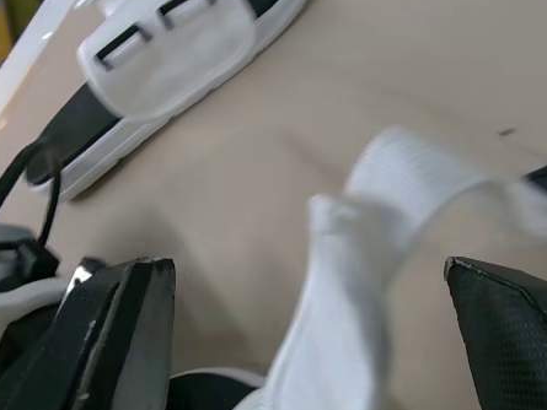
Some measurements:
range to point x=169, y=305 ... 0.090m
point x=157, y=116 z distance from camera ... 0.319m
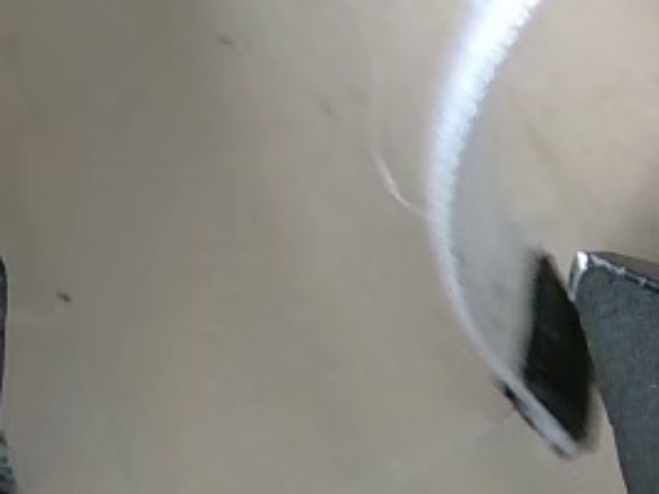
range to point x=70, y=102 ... 0.226m
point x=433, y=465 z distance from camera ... 0.170m
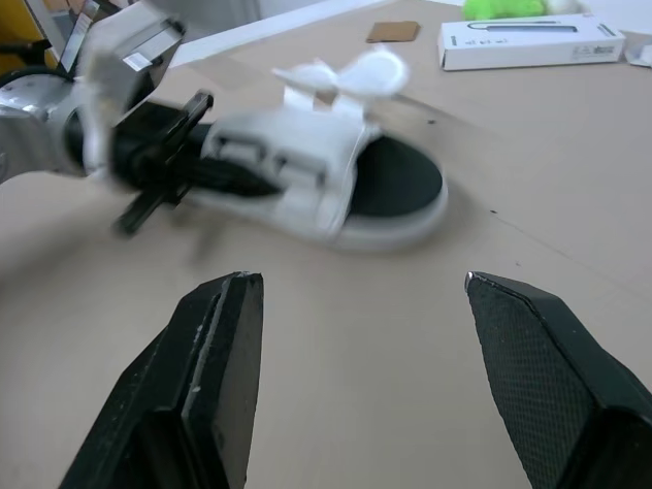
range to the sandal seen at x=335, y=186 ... 0.243m
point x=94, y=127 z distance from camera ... 0.243m
